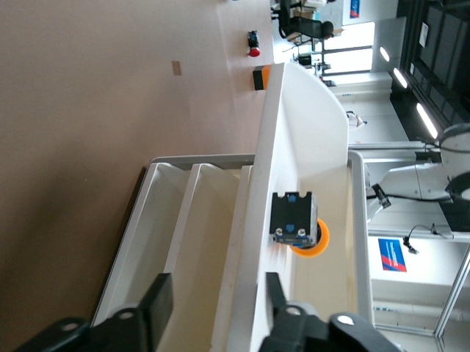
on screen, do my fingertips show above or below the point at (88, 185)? below
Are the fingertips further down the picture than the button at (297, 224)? yes
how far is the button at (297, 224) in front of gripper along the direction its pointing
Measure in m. 0.043 metres
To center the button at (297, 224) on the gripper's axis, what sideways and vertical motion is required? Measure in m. right: 0.054 metres, up: 0.026 metres
